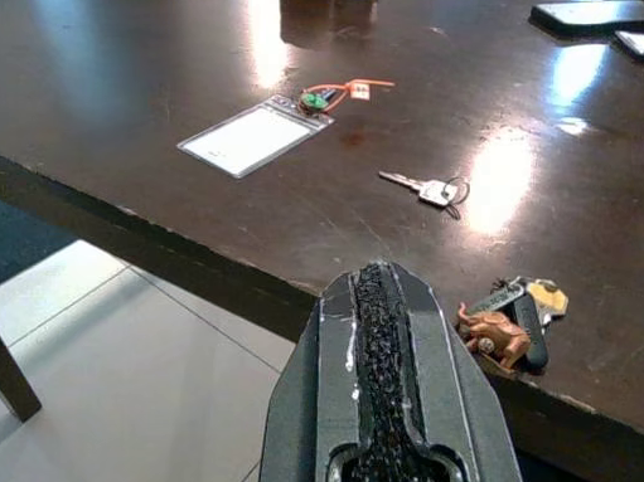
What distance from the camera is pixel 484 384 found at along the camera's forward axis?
73mm

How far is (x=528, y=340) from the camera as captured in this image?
9.21 inches

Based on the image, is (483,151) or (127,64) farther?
(127,64)

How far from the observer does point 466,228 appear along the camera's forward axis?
12.20 inches

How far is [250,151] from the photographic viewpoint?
0.363 m

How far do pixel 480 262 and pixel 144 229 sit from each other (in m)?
0.197

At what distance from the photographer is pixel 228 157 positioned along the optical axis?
356mm

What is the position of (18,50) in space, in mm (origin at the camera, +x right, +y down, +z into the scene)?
(-292, -183, 480)

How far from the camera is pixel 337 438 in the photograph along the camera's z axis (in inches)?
2.53

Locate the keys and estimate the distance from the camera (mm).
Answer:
(509, 324), 238 mm

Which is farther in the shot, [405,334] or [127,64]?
[127,64]

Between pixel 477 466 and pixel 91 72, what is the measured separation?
18.94 inches

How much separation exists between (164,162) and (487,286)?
222 millimetres

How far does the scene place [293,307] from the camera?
0.902 ft

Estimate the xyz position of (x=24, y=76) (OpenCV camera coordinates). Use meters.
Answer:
(-0.261, -0.145, 0.438)

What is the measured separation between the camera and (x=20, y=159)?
0.339 meters

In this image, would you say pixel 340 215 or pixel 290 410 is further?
pixel 340 215

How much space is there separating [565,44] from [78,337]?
102.5cm
